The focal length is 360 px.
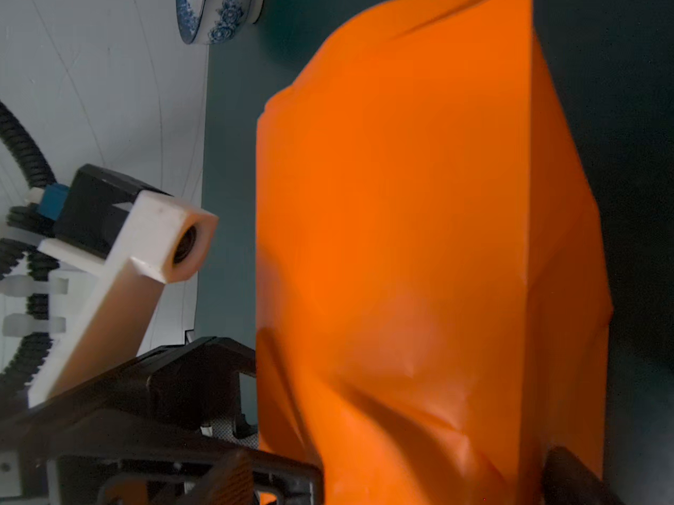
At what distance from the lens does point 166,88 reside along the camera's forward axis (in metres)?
0.548

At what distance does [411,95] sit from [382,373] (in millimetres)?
66

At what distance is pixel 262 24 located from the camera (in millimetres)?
384

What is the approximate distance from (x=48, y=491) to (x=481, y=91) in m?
0.165

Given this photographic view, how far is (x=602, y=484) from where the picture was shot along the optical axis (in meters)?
0.062

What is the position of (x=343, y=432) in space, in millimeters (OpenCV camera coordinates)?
(2, 50, 105)

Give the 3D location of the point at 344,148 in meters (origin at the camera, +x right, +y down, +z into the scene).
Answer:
(0.003, -0.028, 0.105)

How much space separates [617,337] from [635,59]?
0.293 feet

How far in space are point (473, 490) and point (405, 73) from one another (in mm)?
92

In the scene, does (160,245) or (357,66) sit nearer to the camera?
(357,66)

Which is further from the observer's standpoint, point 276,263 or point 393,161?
point 276,263

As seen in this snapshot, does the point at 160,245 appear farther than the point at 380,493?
Yes

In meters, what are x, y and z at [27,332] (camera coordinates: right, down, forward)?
(-0.119, 0.030, 0.159)

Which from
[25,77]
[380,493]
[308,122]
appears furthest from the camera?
[25,77]

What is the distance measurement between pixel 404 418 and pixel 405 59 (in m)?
0.083

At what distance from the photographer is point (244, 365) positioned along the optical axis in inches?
8.06

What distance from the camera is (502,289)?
0.072 m

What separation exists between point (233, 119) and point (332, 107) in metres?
0.392

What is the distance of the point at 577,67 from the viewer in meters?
0.124

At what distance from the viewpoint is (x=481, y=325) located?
75 millimetres

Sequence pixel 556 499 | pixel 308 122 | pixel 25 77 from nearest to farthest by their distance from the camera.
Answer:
pixel 556 499, pixel 308 122, pixel 25 77

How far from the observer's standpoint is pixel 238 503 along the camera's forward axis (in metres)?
0.094

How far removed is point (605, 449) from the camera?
0.371 ft
